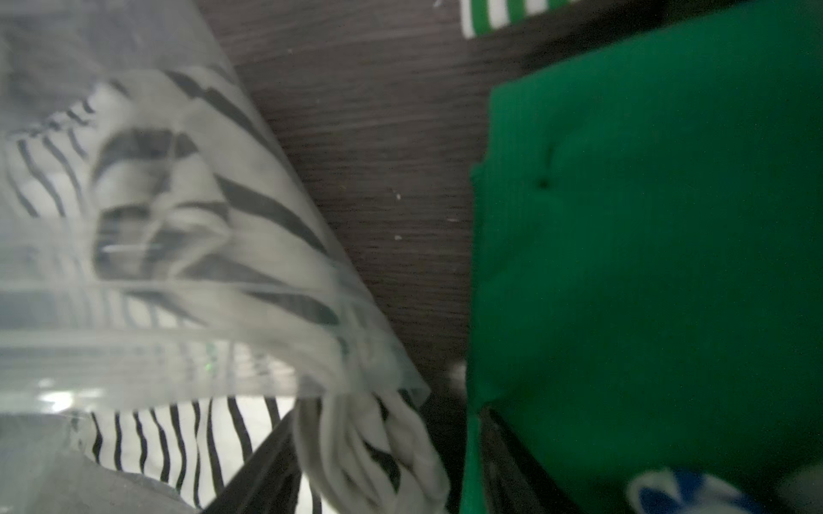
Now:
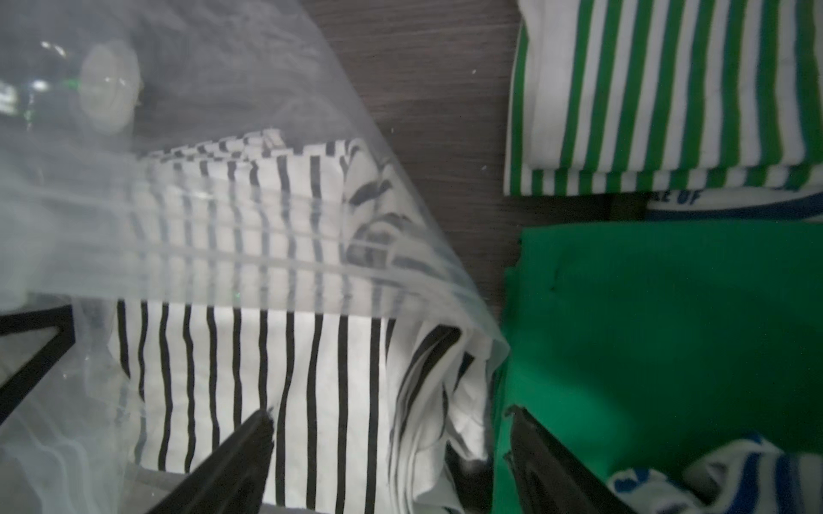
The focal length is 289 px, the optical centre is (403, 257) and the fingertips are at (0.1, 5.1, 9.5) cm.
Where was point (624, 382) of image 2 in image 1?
[665, 332]
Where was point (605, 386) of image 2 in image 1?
[630, 340]
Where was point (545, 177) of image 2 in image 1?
out of view
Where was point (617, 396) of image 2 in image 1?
[651, 356]
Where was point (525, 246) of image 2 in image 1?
[492, 123]
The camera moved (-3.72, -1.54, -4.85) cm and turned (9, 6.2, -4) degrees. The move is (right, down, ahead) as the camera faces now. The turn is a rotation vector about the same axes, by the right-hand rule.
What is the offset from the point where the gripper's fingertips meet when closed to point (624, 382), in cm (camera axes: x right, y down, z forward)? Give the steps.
Same point in image 1: (665, 332)
Lens distortion: small, but non-square pixels can throw off triangulation
Depth by eye ≈ 11.1 cm
Right of the camera ≈ 8.5 cm
Down from the camera ≈ 4.5 cm
From the fingertips = (right, down, depth) − fingertips = (8.5, 4.5, 11.1) − (0.1, 5.1, 9.5) = (8.4, -0.6, 1.6) cm
Would the fingertips close on that exact spot? no
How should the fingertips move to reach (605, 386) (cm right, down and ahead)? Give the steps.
Same point in image 1: (630, 340)
Lens distortion: small, but non-square pixels can throw off triangulation
Depth by eye ≈ 11.3 cm
Right of the camera ≈ 8.0 cm
Down from the camera ≈ 4.7 cm
From the fingertips = (right, down, depth) − fingertips = (8.0, 4.7, 11.3) − (0.1, 5.1, 9.5) = (7.9, -0.4, 1.8) cm
Would the fingertips close on that exact spot? no
